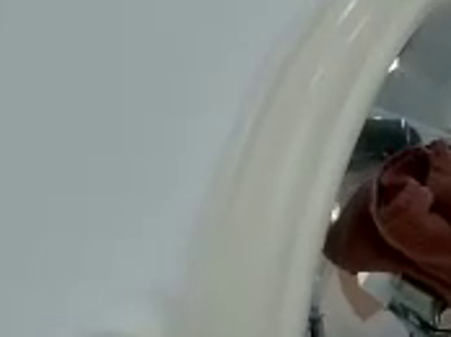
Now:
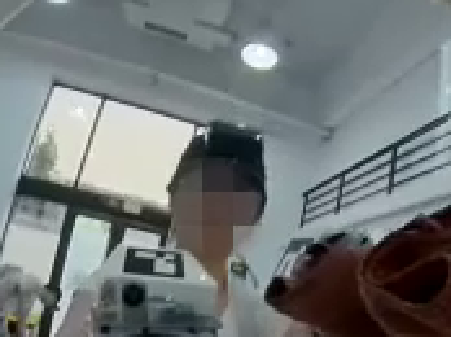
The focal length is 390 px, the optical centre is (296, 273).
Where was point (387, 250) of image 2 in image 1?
moved
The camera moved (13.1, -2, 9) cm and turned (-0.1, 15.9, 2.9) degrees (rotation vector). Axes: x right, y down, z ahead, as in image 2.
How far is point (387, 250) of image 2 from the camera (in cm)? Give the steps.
Same point in image 1: it moved, so can't triangulate
Estimated depth ≈ 13.0 cm
